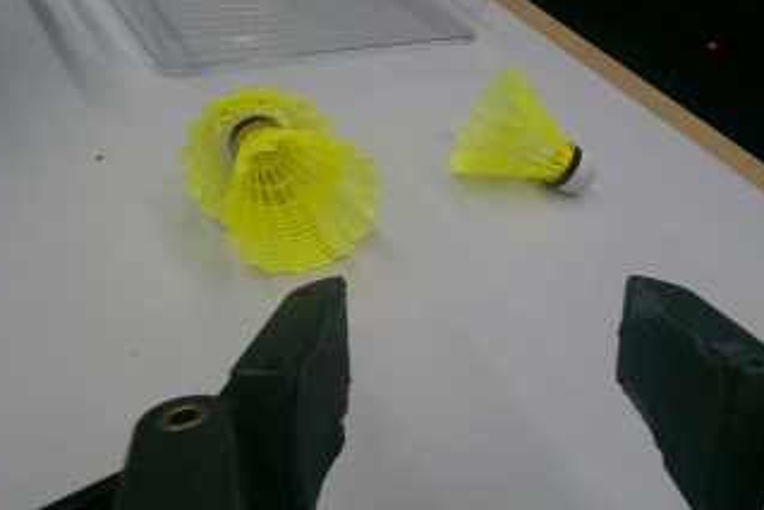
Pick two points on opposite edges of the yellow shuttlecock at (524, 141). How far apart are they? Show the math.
True size ≈ 4.8 cm
Edges: (483, 174), (553, 119)
Apparent size = √((553 - 483)² + (174 - 119)²) = 89 px
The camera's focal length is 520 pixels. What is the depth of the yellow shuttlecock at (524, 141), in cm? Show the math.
Depth = focal length × true size / apparent size = 520 × 4.8 / 89 = 28.0 cm
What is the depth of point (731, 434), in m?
0.07
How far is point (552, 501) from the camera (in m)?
0.18
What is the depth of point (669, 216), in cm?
32.7
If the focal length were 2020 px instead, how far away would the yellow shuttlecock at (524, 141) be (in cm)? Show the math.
Depth = focal length × true size / apparent size = 2020 × 4.8 / 89 = 108.9 cm
